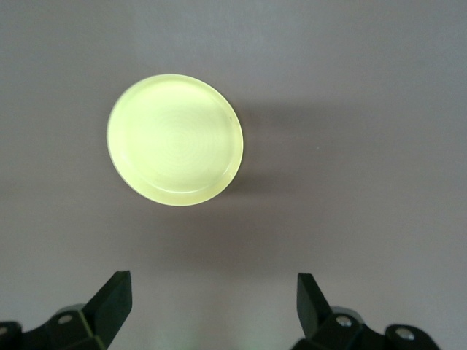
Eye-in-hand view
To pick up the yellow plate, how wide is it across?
18.8 centimetres.
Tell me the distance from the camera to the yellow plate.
39.8 centimetres.
